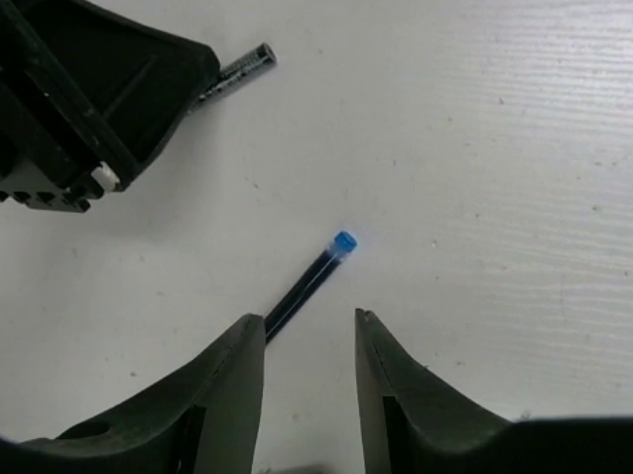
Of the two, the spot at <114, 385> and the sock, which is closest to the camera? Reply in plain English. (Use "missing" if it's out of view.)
missing
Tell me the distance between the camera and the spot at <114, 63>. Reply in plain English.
From where the picture was taken, the spot at <114, 63> is about 204 millimetres away.
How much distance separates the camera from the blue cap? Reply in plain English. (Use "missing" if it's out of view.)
The camera's distance to the blue cap comes out to 246 millimetres.
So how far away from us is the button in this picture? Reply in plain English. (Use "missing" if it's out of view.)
missing
